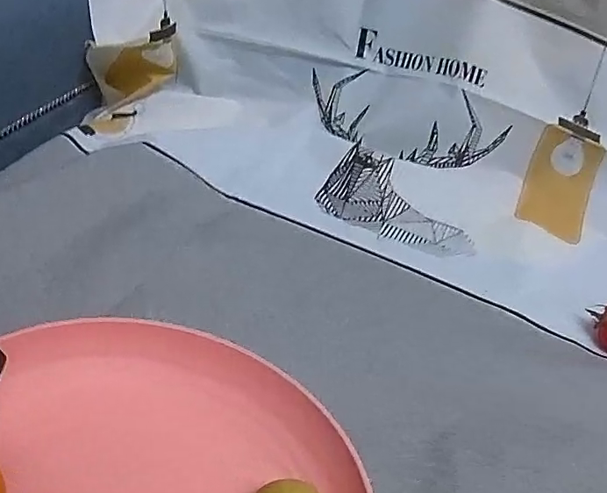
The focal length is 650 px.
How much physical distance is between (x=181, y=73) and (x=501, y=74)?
0.286 m

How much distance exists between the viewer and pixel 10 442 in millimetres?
248

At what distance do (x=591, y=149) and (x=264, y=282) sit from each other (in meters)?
0.331

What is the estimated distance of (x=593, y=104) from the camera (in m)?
0.530

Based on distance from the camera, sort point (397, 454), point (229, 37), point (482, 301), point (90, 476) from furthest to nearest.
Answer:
point (229, 37), point (482, 301), point (397, 454), point (90, 476)

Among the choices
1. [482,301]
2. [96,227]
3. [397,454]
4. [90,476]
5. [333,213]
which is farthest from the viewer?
[333,213]

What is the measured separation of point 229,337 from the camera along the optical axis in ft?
1.153

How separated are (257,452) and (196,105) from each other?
38.3 centimetres

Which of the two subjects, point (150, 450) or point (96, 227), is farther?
point (96, 227)

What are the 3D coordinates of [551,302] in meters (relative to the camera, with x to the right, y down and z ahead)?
(0.179, 0.033, 0.451)

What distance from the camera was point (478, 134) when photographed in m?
0.552

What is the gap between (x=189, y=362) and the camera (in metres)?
0.301

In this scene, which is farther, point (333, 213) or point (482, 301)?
point (333, 213)

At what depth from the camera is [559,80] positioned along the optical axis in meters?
0.530

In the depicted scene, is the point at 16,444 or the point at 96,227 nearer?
the point at 16,444

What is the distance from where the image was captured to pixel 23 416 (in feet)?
0.855

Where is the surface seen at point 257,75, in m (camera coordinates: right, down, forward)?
(-0.039, -0.161, 0.603)

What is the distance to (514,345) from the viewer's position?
401 mm

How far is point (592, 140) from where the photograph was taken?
1.764ft

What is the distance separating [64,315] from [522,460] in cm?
25.5

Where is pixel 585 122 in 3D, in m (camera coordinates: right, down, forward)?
(0.247, -0.117, 0.535)

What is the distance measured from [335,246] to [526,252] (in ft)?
0.525

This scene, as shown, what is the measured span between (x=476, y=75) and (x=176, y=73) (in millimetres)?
267
